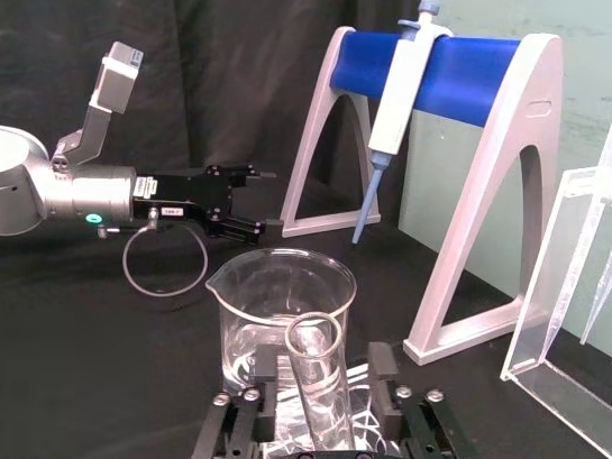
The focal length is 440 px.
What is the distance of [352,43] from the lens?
0.528 m

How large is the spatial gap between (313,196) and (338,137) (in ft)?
0.962

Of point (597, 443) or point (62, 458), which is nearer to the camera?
point (62, 458)

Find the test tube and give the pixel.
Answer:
(316, 374)

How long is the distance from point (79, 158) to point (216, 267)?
0.671 ft

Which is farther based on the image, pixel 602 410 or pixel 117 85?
pixel 602 410

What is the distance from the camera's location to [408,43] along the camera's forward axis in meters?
0.396

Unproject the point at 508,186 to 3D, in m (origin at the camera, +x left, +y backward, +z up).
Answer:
(-0.371, -0.822, 0.079)

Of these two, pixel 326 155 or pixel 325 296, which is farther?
pixel 326 155

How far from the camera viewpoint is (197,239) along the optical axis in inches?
23.21

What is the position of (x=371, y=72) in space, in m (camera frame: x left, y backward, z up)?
(-0.072, -0.490, 0.175)

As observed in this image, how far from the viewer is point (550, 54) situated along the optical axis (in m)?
0.320

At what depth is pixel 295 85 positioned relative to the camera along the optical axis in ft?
2.947

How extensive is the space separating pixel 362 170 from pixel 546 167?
0.307 m

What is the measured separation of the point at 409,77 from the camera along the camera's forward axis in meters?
0.406

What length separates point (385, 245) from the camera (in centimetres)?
62.0

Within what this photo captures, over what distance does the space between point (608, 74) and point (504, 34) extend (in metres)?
0.193

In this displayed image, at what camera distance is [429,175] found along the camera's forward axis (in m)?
0.987
